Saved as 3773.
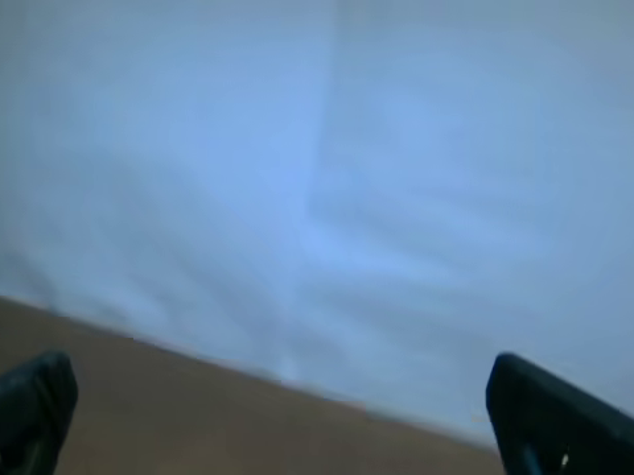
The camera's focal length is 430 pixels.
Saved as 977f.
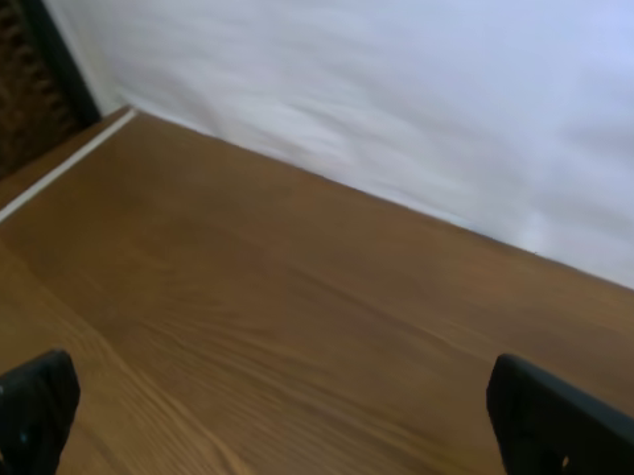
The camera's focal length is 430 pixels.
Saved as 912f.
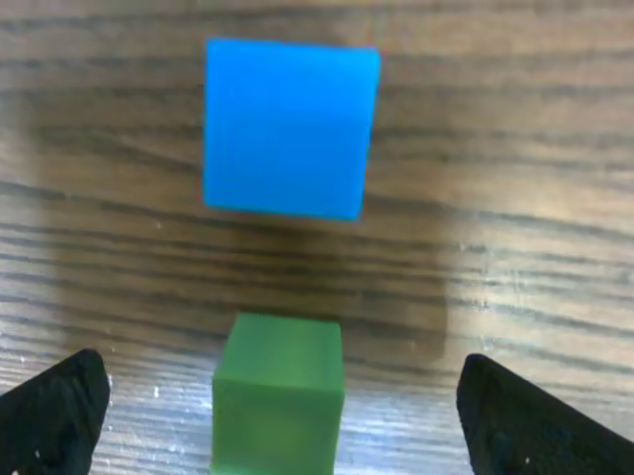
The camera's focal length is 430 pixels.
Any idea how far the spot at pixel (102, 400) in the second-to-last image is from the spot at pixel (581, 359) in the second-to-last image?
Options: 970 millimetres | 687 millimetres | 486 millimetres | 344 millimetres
486 millimetres
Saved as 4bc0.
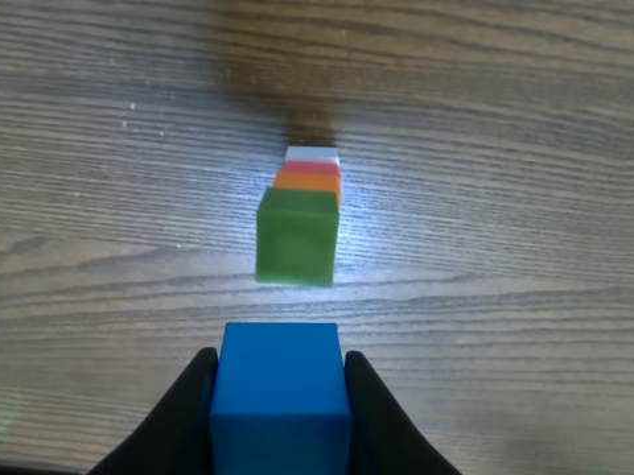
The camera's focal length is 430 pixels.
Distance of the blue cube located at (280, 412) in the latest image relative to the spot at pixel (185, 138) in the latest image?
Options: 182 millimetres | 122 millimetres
182 millimetres
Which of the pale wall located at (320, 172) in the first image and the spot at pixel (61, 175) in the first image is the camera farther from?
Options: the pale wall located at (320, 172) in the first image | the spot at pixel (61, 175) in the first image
the spot at pixel (61, 175) in the first image
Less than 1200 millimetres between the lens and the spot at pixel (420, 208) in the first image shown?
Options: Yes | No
Yes
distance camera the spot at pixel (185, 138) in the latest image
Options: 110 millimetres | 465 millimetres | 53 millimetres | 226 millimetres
226 millimetres
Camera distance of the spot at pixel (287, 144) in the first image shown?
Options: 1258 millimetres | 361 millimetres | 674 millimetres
674 millimetres
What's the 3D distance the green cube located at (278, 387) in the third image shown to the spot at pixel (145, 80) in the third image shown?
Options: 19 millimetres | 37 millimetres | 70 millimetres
70 millimetres
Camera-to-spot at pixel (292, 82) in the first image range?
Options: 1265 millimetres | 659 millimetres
659 millimetres
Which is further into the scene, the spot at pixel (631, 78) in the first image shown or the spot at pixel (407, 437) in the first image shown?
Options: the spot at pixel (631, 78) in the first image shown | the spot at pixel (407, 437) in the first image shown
the spot at pixel (407, 437) in the first image shown
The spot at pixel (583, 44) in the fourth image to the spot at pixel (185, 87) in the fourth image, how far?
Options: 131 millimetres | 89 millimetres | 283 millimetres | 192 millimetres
192 millimetres
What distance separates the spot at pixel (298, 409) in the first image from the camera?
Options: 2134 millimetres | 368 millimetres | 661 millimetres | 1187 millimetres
661 millimetres
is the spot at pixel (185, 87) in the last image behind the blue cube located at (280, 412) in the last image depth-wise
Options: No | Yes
Yes
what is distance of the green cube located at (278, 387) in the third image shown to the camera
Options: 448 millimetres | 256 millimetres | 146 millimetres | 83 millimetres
83 millimetres
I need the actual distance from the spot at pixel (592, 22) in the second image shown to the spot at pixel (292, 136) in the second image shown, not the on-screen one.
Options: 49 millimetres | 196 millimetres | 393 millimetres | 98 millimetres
393 millimetres
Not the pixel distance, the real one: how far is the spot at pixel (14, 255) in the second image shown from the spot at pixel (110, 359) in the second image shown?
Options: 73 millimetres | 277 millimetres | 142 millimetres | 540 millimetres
277 millimetres
